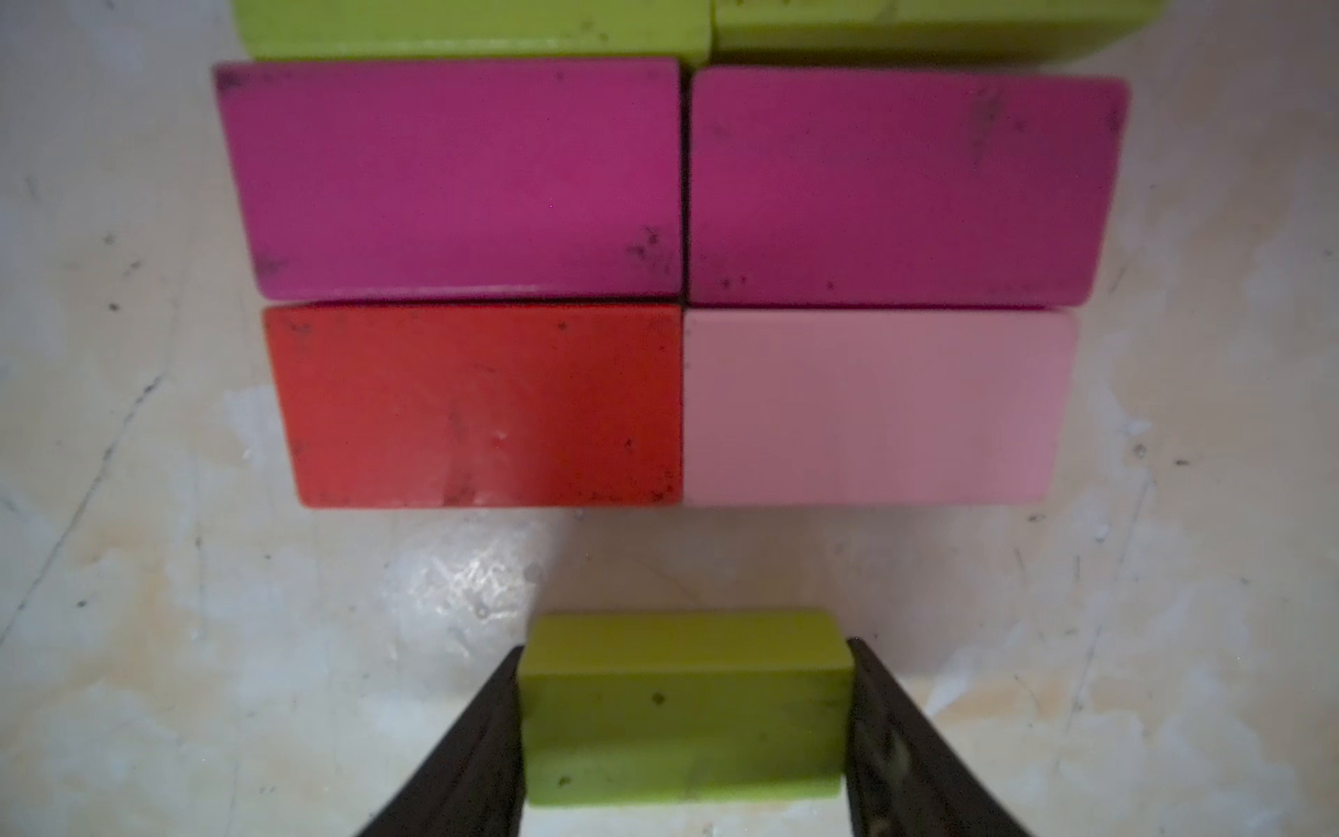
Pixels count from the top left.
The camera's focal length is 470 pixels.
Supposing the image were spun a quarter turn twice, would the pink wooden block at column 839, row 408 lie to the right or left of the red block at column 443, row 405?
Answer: left
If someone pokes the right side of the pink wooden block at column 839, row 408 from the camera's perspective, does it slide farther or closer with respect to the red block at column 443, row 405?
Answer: closer
